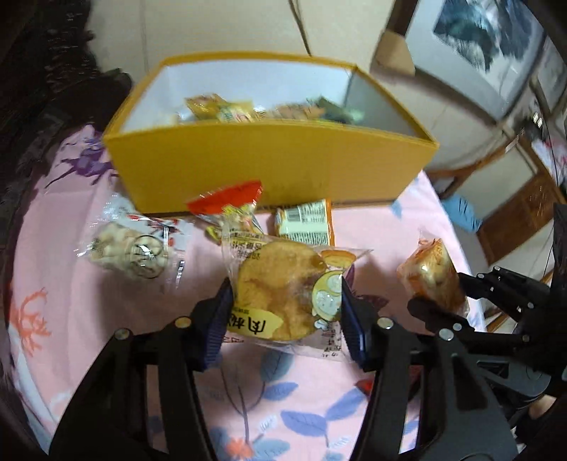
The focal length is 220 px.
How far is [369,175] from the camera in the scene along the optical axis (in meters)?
0.21

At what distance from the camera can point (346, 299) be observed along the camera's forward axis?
0.09 meters

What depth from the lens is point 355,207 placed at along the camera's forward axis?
26.9cm

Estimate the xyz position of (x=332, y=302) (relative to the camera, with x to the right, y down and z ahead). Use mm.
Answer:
(23, 35, 93)

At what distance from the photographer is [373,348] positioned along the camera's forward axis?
6.4 centimetres

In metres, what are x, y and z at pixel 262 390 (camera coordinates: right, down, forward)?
(-0.017, 0.142, 0.149)

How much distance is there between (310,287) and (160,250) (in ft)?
0.50

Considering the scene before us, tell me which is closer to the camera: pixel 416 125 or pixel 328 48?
pixel 416 125

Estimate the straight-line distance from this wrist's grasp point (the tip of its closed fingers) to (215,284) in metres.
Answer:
0.09

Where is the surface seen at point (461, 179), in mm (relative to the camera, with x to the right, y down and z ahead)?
(686, -176, 611)

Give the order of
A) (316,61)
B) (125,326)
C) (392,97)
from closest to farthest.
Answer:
1. (125,326)
2. (392,97)
3. (316,61)

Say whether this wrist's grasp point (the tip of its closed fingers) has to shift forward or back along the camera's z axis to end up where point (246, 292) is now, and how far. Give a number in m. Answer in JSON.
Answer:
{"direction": "back", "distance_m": 0.026}

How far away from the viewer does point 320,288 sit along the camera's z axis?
96mm

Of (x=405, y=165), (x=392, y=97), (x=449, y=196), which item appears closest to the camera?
(x=405, y=165)

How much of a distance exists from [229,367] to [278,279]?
11.8cm

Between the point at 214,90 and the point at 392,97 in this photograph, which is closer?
the point at 392,97

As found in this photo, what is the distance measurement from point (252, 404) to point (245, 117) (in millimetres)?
264

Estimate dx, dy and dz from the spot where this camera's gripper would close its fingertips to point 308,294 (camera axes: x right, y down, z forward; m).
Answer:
(0.012, -0.003, -0.034)

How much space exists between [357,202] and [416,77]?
435 mm

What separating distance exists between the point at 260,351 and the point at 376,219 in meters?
0.21

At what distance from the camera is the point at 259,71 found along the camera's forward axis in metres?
0.28

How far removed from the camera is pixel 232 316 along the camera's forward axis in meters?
0.10

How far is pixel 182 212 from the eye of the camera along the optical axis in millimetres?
210

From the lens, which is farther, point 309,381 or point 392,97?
point 392,97

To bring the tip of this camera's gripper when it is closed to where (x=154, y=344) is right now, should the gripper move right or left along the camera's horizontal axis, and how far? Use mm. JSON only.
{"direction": "left", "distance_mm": 49}

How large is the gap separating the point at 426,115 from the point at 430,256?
59.2cm

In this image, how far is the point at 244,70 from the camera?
275 mm
